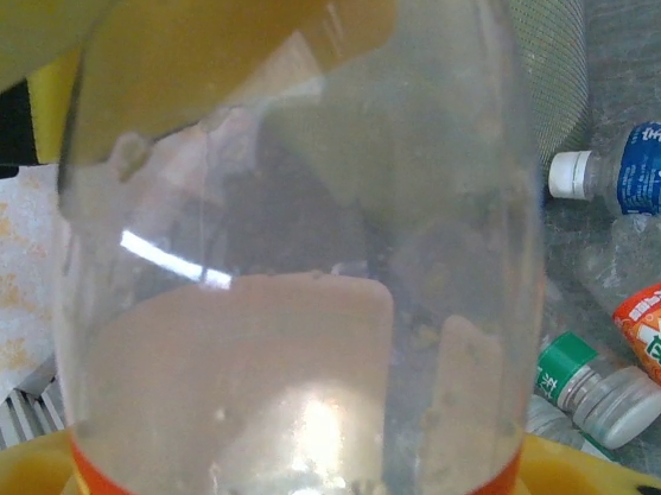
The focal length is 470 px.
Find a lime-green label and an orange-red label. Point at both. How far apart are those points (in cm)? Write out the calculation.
Lime-green label: at (570, 353), depth ≈ 23.5 cm
Orange-red label: at (643, 315), depth ≈ 22.2 cm
Gap in the image plane ≈ 3.5 cm
Depth gap = 23.5 − 22.2 = 1.3 cm
Distance = √(gap in the image plane² + depth gap²) = √(3.5² + 1.3²) = 3.7 cm
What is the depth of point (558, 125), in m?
0.30
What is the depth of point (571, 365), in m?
0.23
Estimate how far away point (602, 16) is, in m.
0.40
